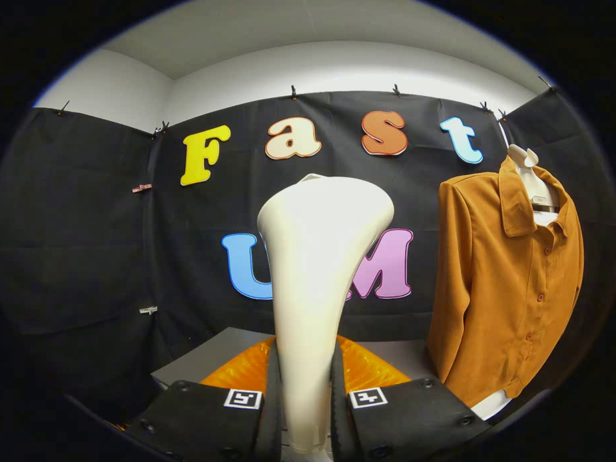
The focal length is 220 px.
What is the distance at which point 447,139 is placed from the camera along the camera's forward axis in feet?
2.52

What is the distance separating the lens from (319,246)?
124 mm

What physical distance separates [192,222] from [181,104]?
0.93 meters

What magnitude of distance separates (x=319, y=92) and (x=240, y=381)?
45.24 inches

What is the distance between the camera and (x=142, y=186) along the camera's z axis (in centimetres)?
91.3

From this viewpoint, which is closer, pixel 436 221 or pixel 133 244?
pixel 436 221

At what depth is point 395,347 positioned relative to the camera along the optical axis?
408 millimetres

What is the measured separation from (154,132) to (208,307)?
1222 mm

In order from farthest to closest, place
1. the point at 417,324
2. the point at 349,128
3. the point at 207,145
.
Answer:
the point at 207,145, the point at 349,128, the point at 417,324

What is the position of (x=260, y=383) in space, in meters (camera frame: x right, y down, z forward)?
(-0.023, 0.081, 0.076)

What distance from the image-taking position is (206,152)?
2.991 ft

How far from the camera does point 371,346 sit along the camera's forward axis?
434 millimetres

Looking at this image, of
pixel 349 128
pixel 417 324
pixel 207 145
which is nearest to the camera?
pixel 417 324

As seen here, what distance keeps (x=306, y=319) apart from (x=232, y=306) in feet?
3.14

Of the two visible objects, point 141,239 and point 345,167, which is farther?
point 141,239

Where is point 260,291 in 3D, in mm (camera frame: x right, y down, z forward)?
(-207, 303, 903)

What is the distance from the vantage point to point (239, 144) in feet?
2.94

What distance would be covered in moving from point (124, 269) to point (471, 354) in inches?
52.91

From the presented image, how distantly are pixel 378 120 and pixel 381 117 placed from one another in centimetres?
2.6

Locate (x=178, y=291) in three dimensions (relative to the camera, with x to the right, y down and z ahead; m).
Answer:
(-0.694, 0.362, 0.972)

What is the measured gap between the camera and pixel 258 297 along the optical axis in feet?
2.97

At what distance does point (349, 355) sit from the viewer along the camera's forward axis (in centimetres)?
10.3

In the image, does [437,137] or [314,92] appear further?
[314,92]
